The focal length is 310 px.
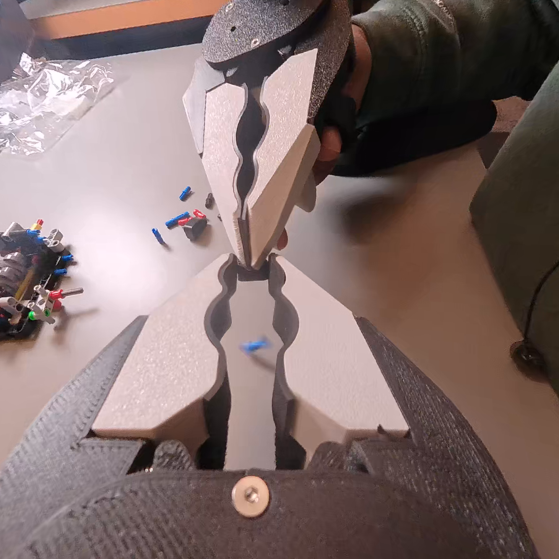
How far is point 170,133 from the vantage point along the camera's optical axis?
37.5 centimetres

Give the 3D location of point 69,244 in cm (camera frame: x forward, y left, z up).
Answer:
(27.6, 20.1, 3.3)

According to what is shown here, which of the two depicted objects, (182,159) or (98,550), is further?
(182,159)

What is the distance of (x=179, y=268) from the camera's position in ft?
0.81

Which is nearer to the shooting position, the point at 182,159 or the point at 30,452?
the point at 30,452

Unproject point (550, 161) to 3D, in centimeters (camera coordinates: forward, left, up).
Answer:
(18.7, -14.9, 6.5)

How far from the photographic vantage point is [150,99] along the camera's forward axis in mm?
434

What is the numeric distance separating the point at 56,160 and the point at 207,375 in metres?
0.43

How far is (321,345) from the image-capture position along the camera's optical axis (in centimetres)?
8.6

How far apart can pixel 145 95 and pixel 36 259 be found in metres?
0.32

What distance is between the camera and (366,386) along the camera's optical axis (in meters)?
0.07

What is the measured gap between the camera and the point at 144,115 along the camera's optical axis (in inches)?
16.09

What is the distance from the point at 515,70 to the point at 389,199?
5.67 inches

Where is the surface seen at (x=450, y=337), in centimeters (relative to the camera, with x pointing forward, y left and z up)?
(20.0, -10.4, -3.6)

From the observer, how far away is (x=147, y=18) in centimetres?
51.2

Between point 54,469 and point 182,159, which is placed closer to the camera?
point 54,469

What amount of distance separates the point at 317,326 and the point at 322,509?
4.9 cm

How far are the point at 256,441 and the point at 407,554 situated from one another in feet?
0.46

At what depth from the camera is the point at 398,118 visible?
299mm

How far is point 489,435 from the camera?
6.61 inches
